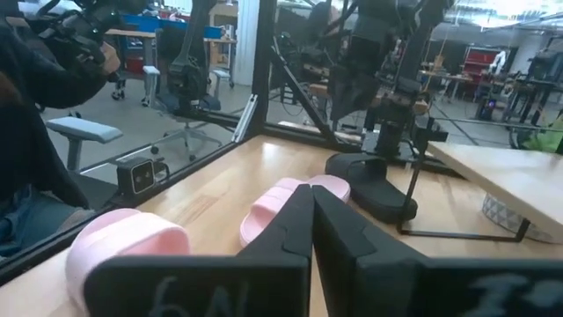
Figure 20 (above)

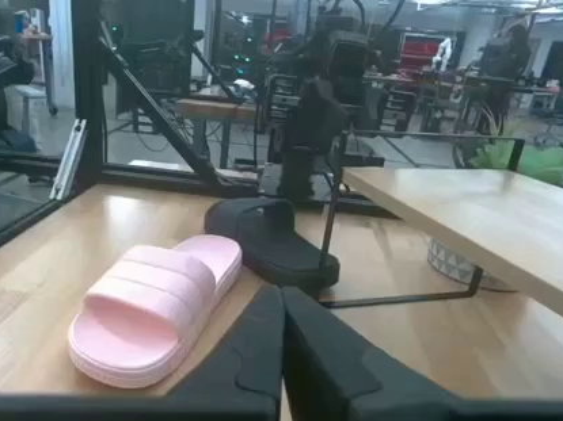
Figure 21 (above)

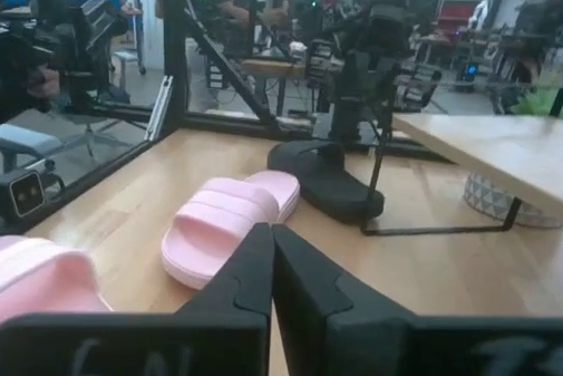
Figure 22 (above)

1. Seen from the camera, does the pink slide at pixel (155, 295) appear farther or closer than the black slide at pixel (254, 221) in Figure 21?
Closer.
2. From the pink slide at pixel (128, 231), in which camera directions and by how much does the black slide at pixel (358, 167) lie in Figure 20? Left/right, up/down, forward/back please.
29.1 centimeters right, 5.3 centimeters up, 26.7 centimeters forward.
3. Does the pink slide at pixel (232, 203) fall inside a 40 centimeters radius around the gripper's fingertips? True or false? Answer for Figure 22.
True.
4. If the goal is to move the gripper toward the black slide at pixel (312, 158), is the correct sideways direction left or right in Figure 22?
Right.
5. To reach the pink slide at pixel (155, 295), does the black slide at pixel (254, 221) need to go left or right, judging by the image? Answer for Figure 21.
Left.
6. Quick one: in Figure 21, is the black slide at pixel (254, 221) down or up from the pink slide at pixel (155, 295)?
Up.
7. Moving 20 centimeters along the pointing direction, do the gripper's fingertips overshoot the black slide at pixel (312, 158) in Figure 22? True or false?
False.
